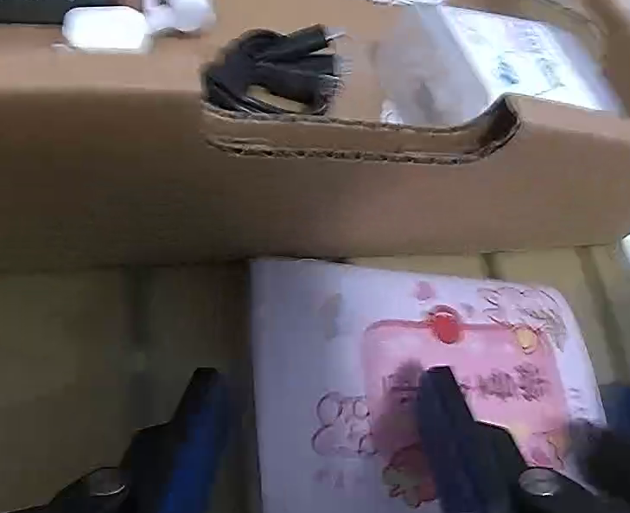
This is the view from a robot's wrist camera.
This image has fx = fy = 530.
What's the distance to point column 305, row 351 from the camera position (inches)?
Around 5 in
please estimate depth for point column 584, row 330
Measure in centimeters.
Around 19 cm
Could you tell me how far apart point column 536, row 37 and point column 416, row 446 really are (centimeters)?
Around 16 cm
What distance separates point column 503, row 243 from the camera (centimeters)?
Around 18 cm
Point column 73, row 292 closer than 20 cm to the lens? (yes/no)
Yes
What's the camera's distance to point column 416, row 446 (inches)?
Around 5 in
